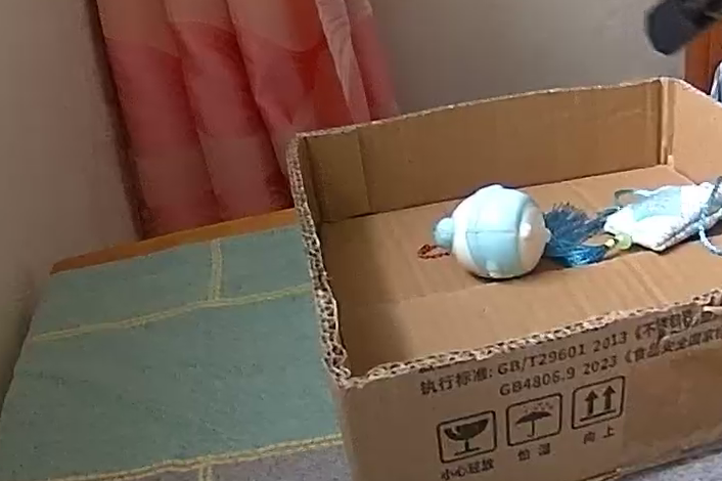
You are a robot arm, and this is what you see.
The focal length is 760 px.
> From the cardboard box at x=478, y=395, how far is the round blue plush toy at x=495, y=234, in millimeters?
138
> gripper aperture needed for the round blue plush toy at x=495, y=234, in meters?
0.048
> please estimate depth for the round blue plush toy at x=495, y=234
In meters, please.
0.362
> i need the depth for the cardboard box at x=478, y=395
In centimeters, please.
24.6
